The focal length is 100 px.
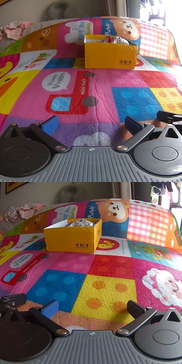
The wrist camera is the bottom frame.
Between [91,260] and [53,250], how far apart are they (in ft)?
0.45

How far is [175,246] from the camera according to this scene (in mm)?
383

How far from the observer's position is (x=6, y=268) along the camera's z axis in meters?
0.24

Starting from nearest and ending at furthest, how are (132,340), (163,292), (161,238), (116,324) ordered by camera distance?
1. (132,340)
2. (116,324)
3. (163,292)
4. (161,238)

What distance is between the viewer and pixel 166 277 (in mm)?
204

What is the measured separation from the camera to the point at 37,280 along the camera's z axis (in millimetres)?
203

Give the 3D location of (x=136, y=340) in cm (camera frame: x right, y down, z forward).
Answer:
(2.5, 3.7, 4.5)

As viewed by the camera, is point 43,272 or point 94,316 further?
point 43,272

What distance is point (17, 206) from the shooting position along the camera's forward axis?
100.4 centimetres

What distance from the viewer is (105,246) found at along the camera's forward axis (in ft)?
1.14

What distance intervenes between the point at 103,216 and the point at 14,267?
0.41 meters

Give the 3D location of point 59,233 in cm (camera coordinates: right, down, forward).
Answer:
(-9.1, -11.4, 28.0)

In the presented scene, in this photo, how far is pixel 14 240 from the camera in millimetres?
512

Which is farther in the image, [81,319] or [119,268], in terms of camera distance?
[119,268]

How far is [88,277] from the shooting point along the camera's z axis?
0.21 metres

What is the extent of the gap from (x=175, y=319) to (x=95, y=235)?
0.27 m

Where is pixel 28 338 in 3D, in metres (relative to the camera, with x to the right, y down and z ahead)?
(-0.036, 0.037, 0.043)

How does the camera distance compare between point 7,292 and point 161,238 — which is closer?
point 7,292

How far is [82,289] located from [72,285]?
23mm

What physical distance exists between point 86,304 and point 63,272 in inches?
4.12

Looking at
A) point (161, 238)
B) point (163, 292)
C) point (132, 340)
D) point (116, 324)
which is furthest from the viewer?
point (161, 238)

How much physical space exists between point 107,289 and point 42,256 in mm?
223

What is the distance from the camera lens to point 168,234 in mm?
377
